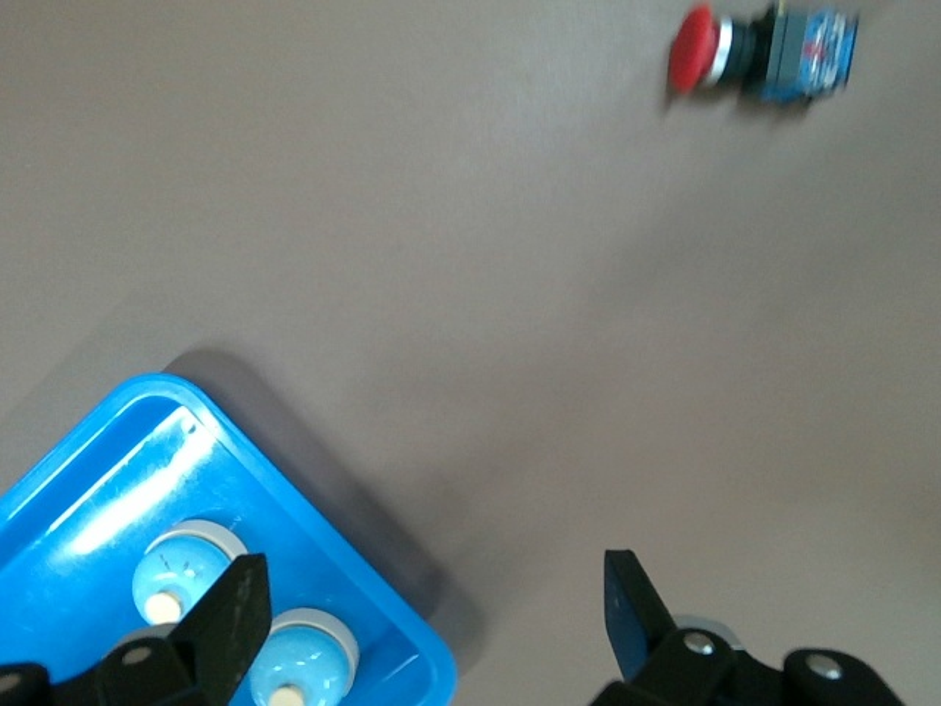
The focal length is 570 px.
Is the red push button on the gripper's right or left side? right
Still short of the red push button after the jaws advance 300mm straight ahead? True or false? false
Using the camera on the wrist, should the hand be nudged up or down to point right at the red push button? up
